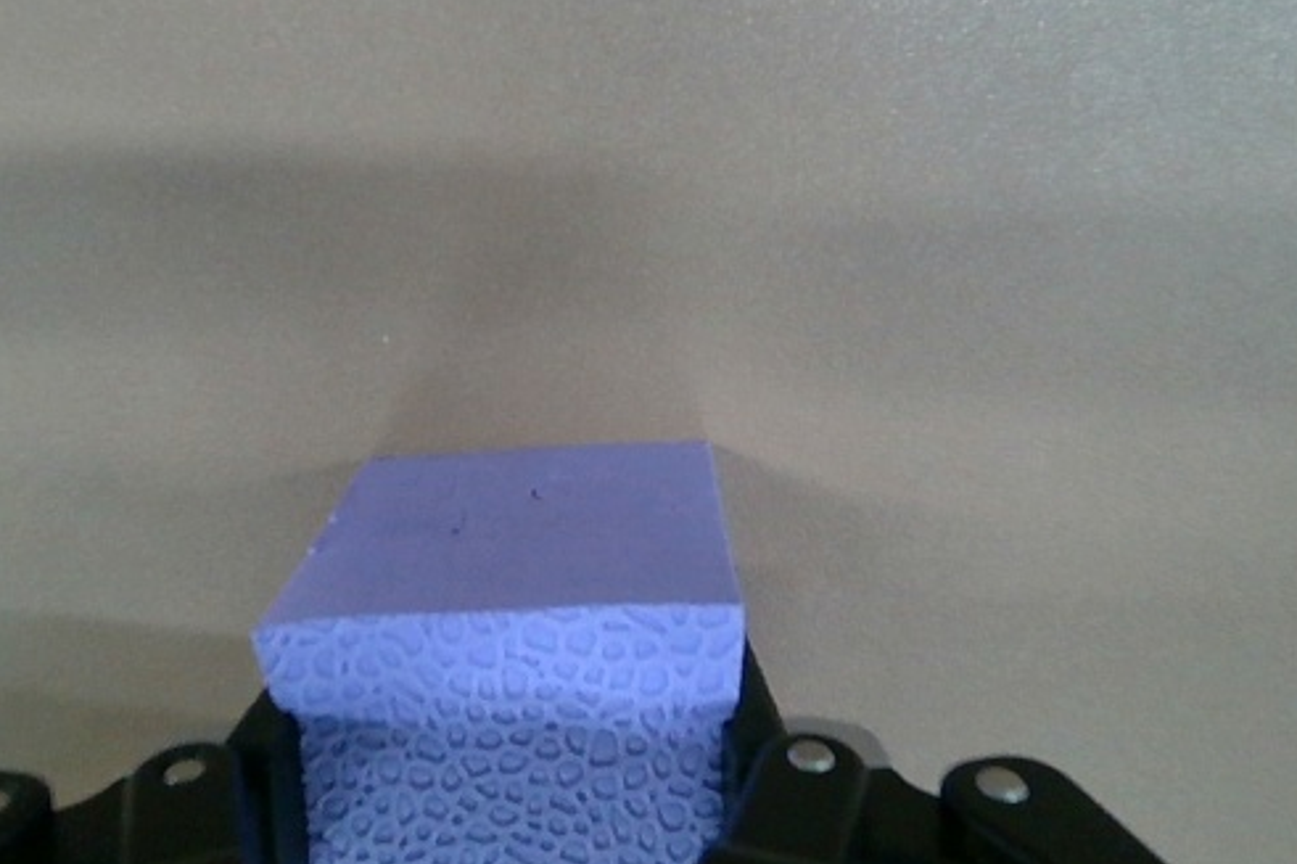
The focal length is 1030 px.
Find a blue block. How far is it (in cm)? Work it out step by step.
Pixel: (500, 648)
Edge pixels: (272, 694), (737, 677)
Apparent span = √((737 − 272)² + (694 − 677)²) = 465 px
Actual span ≈ 5.8 cm
Distance = focal length × actual span ÷ apparent span = 1030 × 5.8 ÷ 465 = 12.8 cm
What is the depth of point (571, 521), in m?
0.146
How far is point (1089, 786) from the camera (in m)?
0.185
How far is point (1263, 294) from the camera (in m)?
0.167
